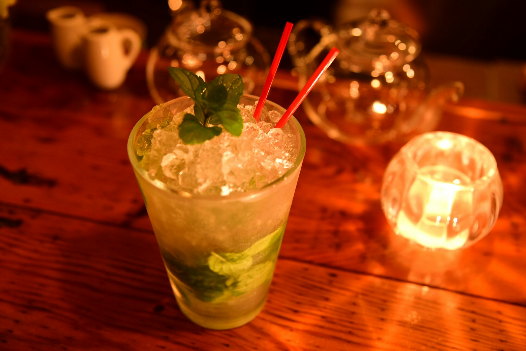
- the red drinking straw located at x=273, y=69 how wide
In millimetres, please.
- Approx. 3 mm.
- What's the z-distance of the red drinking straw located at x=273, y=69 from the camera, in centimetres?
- Approx. 39 cm.
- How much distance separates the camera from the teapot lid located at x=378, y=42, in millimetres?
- Approx. 583 mm.
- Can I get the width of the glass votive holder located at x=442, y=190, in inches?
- Approx. 3 in.
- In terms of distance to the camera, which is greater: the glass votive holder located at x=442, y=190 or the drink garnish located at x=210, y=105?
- The glass votive holder.
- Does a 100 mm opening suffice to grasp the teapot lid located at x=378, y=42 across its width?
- Yes.
